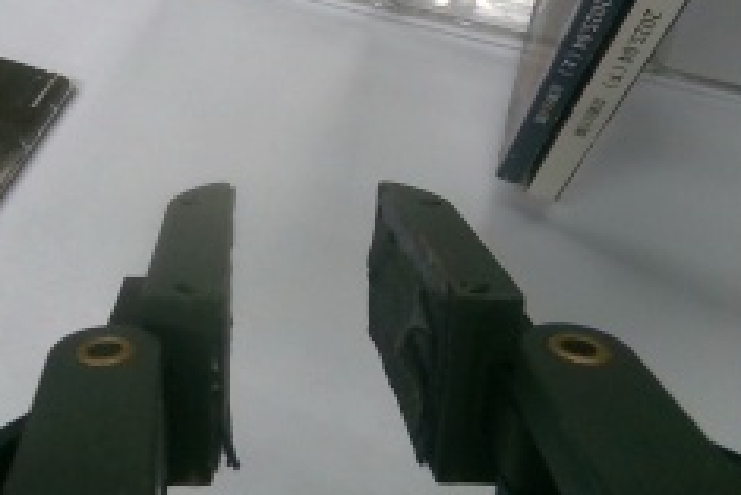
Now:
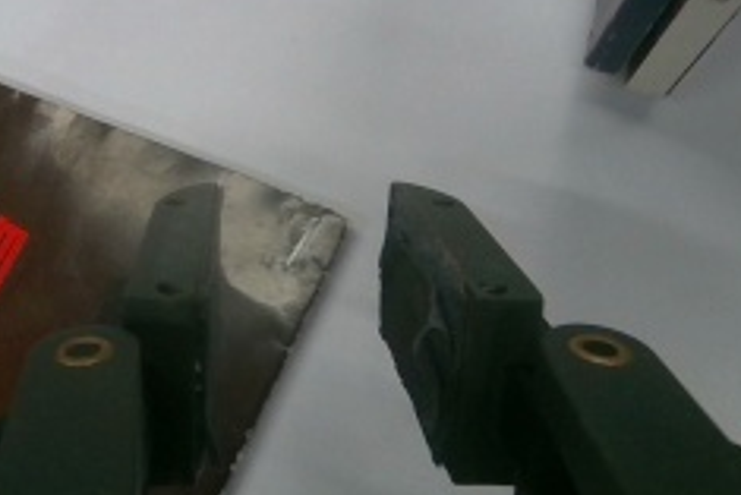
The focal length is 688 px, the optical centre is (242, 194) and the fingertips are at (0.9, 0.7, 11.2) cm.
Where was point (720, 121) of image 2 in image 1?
[596, 222]
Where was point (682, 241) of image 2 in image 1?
[570, 311]
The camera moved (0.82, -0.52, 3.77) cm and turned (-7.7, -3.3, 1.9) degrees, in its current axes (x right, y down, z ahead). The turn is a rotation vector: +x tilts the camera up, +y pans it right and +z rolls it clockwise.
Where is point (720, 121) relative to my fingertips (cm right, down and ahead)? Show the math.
Same point in image 1: (596, 222)
Lens distortion: small
Without the rotation = (596, 222) rotated by (7.7, 3.3, -1.9) degrees = (649, 116)
Shift in x = 649 − 720 = -71 px
Pixels from centre = 649 − 242 = 407 px
Depth = (focal length × move right − pixels from centre × move ahead) ÷ shift = (688 × 0.82 − 407 × 3.77) ÷ (-71) = (564.16 − 1534.39) ÷ (-71) = -970.23 ÷ (-71) = 13.7 cm
Right of the camera ≈ 9.7 cm
Down from the camera ≈ -1.5 cm
From the fingertips = (right, down, depth) − fingertips = (9.7, -1.5, 13.7) − (0.9, 0.7, 11.2) = (8.8, -2.2, 2.5) cm
Is that point where the fingertips would close? no
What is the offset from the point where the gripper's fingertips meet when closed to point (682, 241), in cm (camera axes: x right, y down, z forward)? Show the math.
Same point in image 1: (570, 311)
Lens distortion: small
Without the rotation = (570, 311) rotated by (7.7, 3.3, -1.9) degrees = (618, 208)
Shift in x = 618 − 682 = -64 px
Pixels from centre = 618 − 242 = 376 px
Depth = (focal length × move right − pixels from centre × move ahead) ÷ shift = (688 × 0.82 − 376 × 3.77) ÷ (-64) = (564.16 − 1417.52) ÷ (-64) = -853.36 ÷ (-64) = 13.3 cm
Right of the camera = (x − centre x) × depth ÷ focal length = (682 − 242) × 13.3 ÷ 688 = 8.5 cm
Down from the camera = (y − centre y) × depth ÷ focal length = (241 − 194) × 13.3 ÷ 688 = 0.9 cm
From the fingertips = (right, down, depth) − fingertips = (8.5, 0.9, 13.3) − (0.9, 0.7, 11.2) = (7.6, 0.2, 2.1) cm
Is that point where the fingertips would close? no
